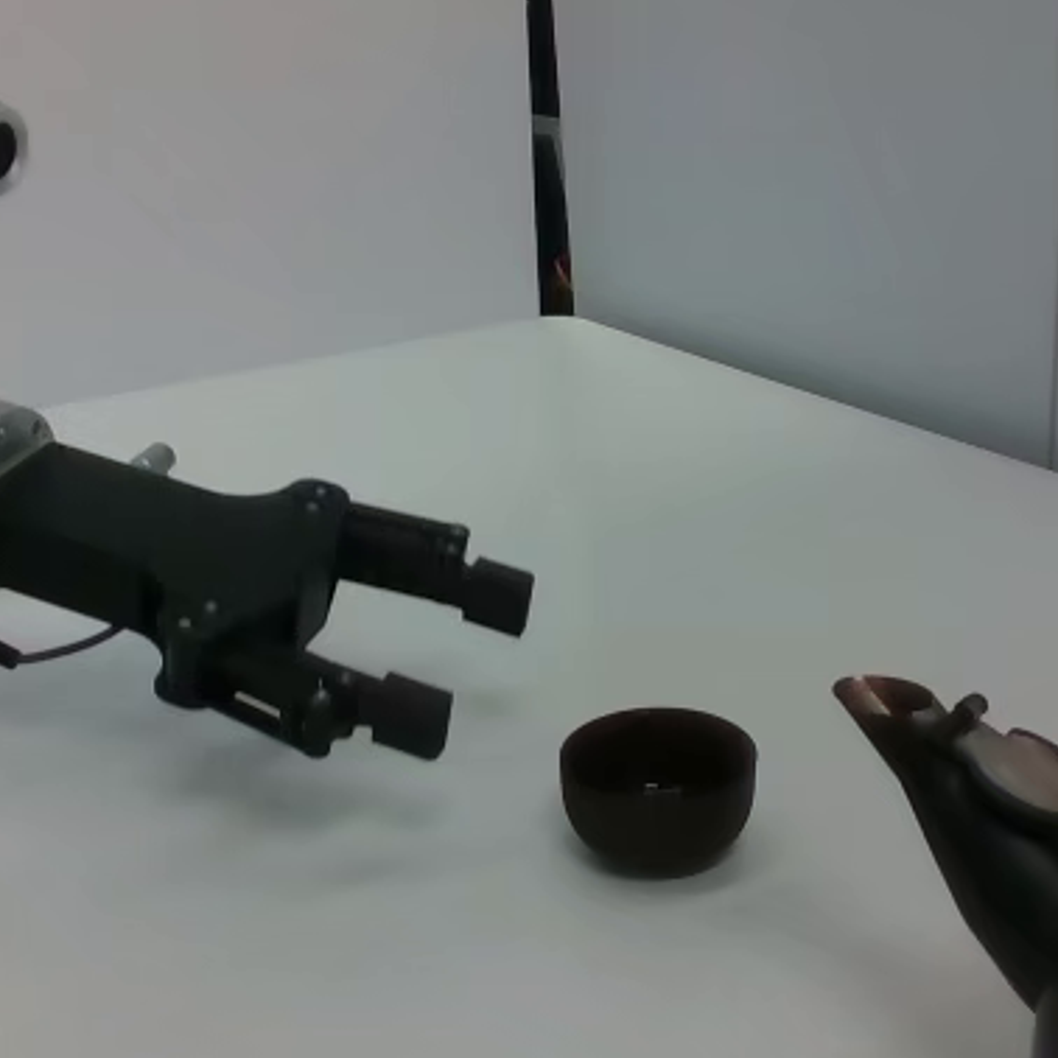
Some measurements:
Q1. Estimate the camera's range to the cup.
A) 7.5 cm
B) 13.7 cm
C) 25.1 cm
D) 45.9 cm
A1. D)

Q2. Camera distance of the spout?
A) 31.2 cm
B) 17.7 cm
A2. A)

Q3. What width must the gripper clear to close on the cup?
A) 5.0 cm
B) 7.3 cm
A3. A)

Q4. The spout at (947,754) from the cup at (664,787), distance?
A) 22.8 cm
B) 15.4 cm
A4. B)

